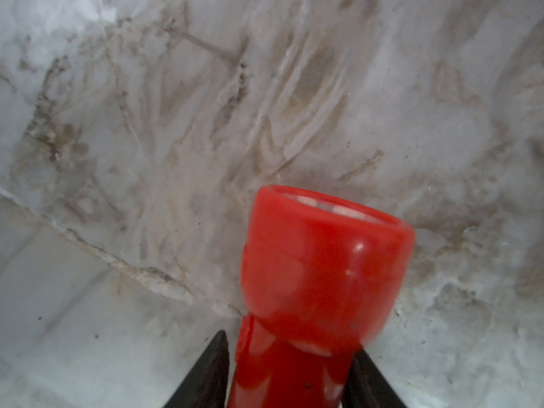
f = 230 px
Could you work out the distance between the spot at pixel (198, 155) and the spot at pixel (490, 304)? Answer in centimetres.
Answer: 12.2 centimetres.
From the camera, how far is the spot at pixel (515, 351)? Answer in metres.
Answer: 0.078 metres.
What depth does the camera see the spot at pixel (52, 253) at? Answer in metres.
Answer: 0.108 metres.
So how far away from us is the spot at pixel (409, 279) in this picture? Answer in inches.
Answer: 3.3 inches.
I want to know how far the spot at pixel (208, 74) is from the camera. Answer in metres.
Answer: 0.089 metres.
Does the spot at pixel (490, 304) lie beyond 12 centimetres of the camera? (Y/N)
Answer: N.
